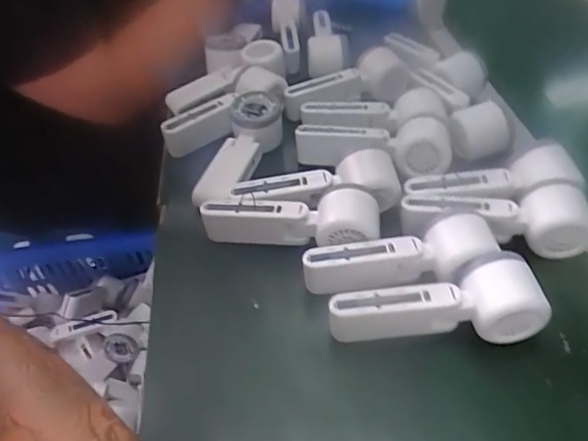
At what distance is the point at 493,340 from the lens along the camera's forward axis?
393 mm

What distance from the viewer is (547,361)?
0.39m

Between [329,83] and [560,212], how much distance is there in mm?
293

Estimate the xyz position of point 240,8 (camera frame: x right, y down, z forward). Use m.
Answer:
(-0.059, -0.234, 0.555)

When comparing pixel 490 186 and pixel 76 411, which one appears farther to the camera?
pixel 490 186

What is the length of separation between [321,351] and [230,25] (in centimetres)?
39.9

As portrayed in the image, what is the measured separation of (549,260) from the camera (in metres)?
0.45

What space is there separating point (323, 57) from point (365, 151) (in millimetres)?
222

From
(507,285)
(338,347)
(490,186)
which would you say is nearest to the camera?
(507,285)

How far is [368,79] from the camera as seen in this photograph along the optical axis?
0.61 metres

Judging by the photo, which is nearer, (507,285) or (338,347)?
(507,285)

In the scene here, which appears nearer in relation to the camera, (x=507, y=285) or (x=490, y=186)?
(x=507, y=285)

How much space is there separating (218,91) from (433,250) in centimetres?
30.4

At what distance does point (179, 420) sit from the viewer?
43.7cm

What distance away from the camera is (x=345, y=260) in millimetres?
419

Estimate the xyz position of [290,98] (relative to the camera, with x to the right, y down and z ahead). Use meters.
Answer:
(-0.004, -0.141, 0.578)

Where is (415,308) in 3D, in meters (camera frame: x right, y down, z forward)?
(0.094, 0.068, 0.386)

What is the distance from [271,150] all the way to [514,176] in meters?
0.25

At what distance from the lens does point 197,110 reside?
551 mm

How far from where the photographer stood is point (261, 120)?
1.759ft

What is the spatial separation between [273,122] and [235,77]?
0.277 ft

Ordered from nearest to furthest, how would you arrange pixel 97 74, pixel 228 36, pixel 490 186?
1. pixel 490 186
2. pixel 228 36
3. pixel 97 74

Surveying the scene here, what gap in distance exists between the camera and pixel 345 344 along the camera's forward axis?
417 millimetres
